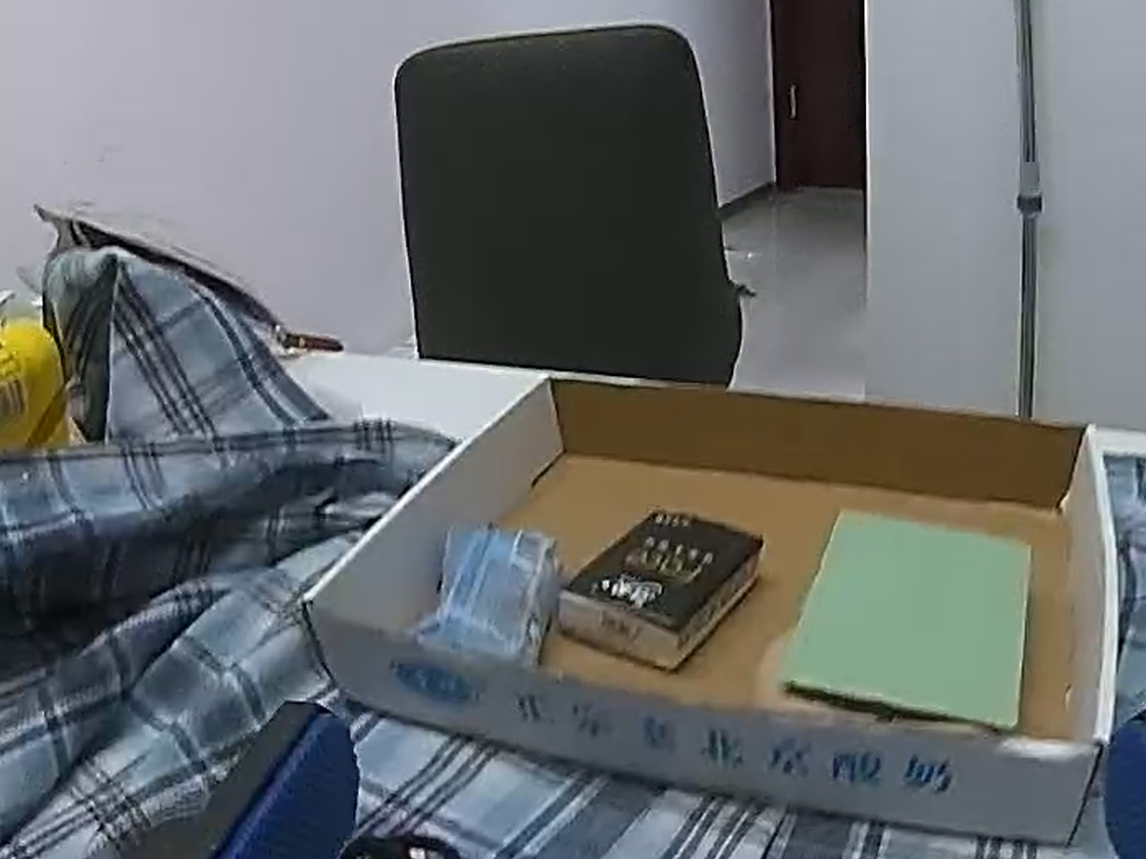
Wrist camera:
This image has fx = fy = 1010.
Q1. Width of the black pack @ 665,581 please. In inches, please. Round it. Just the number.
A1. 2

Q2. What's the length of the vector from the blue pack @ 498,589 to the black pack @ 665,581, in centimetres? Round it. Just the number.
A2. 6

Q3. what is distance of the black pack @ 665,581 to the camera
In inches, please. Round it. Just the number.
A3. 13

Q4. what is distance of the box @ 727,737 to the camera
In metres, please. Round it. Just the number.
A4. 0.26

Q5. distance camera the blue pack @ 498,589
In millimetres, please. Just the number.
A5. 322

